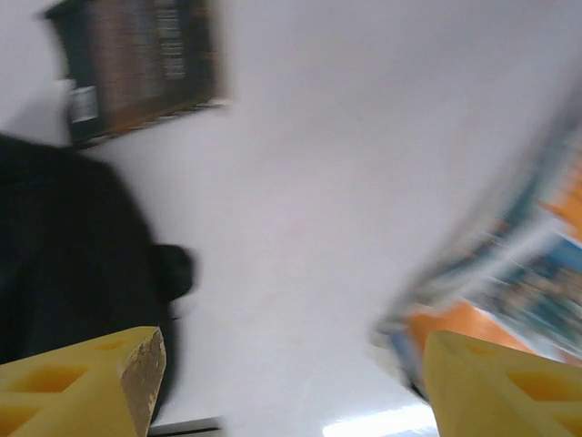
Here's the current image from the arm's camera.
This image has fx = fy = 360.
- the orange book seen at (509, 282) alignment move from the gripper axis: Right 4.2 in, down 1.4 in.
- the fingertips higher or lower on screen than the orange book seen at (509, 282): Lower.
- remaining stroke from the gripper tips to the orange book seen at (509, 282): 3.0 in.
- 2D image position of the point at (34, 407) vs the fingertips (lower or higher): Lower.
